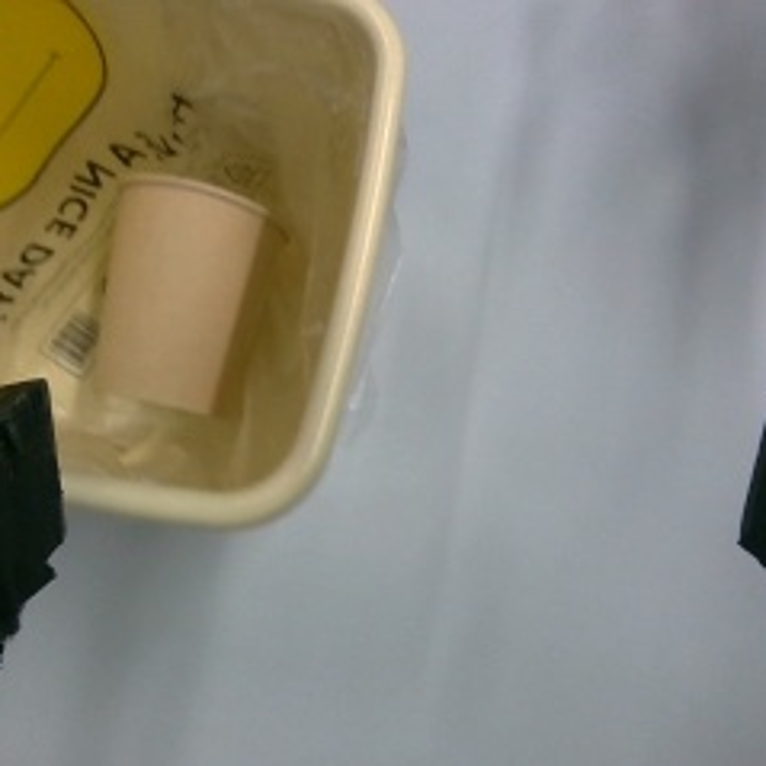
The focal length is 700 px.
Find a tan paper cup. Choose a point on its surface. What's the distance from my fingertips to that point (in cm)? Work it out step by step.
Where the fingertips would meet: at (396, 431), depth ≈ 11.4 cm
Tan paper cup: at (181, 290), depth ≈ 25.6 cm
Forward = object depth - fingertip depth = 25.6 - 11.4 = 14.2 cm
Right of the fingertips ≈ -6.7 cm
Down from the fingertips ≈ -4.2 cm
Straight-line distance = √(forward² + right² + down²) = √(14.2² + (-6.7)² + (-4.2)²) = 16.3 cm
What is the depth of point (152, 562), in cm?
30.6
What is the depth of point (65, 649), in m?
0.299
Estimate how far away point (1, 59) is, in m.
0.230
